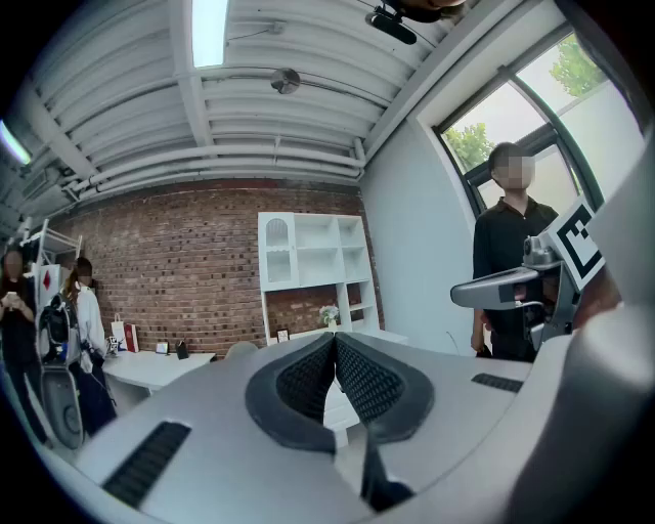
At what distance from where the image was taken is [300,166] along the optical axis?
148.0cm

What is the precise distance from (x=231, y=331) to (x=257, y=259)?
0.711m

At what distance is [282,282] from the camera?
115.2 centimetres

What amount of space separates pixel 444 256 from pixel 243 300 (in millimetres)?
1794

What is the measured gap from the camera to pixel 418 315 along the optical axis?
1.337 meters

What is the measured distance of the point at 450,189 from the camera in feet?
3.231

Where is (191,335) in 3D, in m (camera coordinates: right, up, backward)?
(-1.239, -0.684, -1.048)

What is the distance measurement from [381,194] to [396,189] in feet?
0.789

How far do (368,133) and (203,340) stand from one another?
2.831m

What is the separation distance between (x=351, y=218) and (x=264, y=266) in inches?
37.46

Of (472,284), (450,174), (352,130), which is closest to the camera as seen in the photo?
(472,284)

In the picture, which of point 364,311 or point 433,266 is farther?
point 364,311

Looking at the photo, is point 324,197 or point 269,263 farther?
point 324,197

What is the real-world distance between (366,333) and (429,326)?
0.588 meters

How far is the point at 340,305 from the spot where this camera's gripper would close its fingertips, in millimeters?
1417

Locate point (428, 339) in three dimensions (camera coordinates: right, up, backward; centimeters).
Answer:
(93.5, -74.8, -121.5)

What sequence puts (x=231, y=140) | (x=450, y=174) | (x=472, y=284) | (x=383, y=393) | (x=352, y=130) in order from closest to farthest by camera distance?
(x=383, y=393), (x=472, y=284), (x=450, y=174), (x=231, y=140), (x=352, y=130)

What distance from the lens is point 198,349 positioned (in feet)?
3.403

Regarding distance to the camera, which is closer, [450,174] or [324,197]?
[450,174]

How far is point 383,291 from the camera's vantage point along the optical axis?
5.841 ft

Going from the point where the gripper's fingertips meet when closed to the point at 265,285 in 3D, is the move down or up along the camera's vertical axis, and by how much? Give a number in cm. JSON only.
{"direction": "down", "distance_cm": 13.6}

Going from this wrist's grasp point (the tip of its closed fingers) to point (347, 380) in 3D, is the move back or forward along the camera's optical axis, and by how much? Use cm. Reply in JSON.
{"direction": "back", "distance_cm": 2.4}

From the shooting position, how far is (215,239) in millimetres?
1295

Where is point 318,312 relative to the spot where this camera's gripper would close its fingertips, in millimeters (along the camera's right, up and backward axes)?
(-108, -482, -1408)

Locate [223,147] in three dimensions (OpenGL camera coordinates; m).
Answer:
(-0.936, 1.001, -1.043)

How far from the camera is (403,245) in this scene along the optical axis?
4.866 feet

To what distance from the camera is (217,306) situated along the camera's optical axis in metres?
1.197
